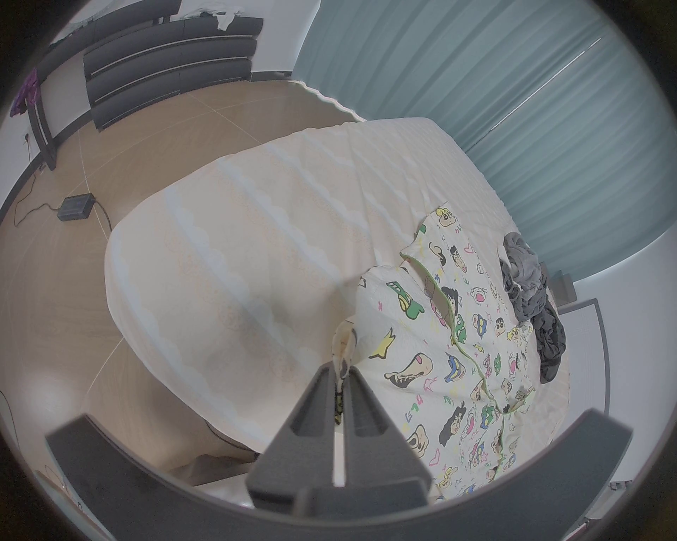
1. How far back from the lens is pixel [343, 210]?
1) 22.5 cm
2) 11.1 cm
1
2. Which of pixel [227, 281] and pixel [290, 280] is the camera farther from?
1) pixel [227, 281]
2) pixel [290, 280]
2
3. How far is pixel [266, 213] from where the picture was taken?
1) 17.9 cm
2) 9.6 cm
1
4. what is distance of pixel [301, 107] to the camera
1) 108.5 cm
2) 228.3 cm
1
5. For this photo, is pixel [353, 155] or pixel [219, 178] closer to the camera?
1) pixel [219, 178]
2) pixel [353, 155]
1
6. If you measured straight from pixel [343, 210] to pixel [301, 107] with a ruler, what would you get?
1) 68.4 cm
2) 147.7 cm
2
7. How far do you reckon pixel [290, 280] is from pixel [353, 155]?
1) 17.7 cm
2) 54.9 cm
3) 37.6 cm
4) 25.8 cm
4
